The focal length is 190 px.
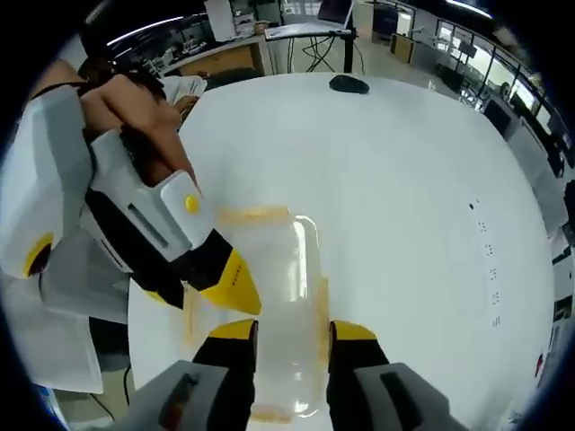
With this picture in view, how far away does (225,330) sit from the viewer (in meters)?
0.084

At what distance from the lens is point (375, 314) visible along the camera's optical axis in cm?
18.1

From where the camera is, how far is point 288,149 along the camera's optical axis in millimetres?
286

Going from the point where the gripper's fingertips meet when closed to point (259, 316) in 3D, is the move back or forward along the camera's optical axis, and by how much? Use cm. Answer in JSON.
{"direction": "forward", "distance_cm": 6.6}

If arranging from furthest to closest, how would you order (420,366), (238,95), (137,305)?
(238,95)
(137,305)
(420,366)

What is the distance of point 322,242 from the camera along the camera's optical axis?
0.221m

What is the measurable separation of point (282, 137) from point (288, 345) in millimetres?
310

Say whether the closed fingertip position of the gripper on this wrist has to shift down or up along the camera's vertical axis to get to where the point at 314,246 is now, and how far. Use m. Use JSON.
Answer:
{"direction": "up", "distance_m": 0.035}

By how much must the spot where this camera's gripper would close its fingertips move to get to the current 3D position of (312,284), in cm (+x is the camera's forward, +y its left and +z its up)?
(7.6, -1.5, -0.6)

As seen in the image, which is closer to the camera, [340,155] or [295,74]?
[340,155]

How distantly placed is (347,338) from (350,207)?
183mm

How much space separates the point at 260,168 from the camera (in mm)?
276

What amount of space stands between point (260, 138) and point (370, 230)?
23.9 cm

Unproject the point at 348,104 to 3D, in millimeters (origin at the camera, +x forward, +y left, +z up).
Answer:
(334, -130, 274)

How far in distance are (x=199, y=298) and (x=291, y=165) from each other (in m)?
0.225

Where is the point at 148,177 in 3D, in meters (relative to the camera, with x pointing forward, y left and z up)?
(0.065, 0.062, 0.023)

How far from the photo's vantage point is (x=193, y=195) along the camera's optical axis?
0.234 feet

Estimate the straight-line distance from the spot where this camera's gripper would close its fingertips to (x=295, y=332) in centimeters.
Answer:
8.0

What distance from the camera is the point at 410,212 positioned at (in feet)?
0.736

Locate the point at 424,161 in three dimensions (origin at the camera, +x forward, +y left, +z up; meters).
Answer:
(0.258, -0.242, 0.122)

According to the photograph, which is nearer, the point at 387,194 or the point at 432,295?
the point at 432,295

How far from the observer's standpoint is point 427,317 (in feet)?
0.551

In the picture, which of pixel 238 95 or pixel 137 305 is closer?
pixel 137 305

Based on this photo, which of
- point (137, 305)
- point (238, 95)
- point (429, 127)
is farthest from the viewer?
point (238, 95)

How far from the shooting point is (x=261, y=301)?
20.1 cm

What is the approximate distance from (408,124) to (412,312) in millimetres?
365

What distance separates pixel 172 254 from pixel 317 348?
0.176 meters
